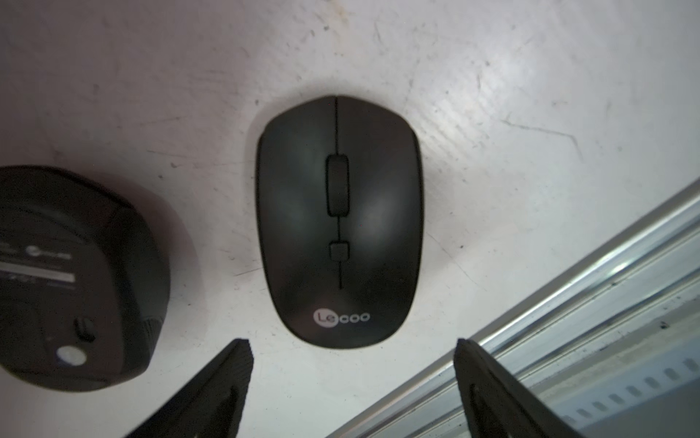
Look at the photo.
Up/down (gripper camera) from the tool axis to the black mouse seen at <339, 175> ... up
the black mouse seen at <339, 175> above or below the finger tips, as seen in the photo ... above
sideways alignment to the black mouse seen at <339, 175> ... left 0.4 centimetres
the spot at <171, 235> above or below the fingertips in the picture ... above
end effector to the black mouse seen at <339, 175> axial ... 0.9 centimetres
